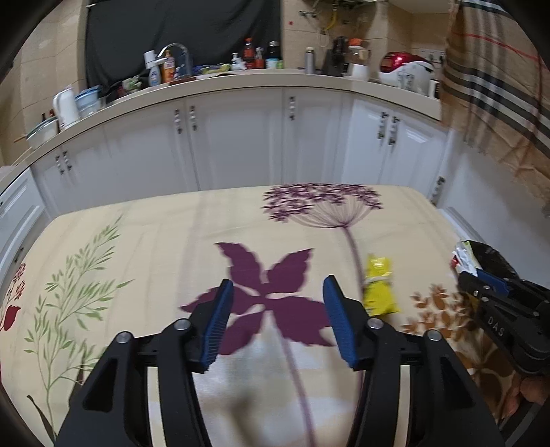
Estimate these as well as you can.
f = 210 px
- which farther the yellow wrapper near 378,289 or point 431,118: point 431,118
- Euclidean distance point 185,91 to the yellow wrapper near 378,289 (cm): 92.2
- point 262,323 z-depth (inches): 5.9
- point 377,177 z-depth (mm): 823
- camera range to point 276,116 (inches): 33.6
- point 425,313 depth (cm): 14.5
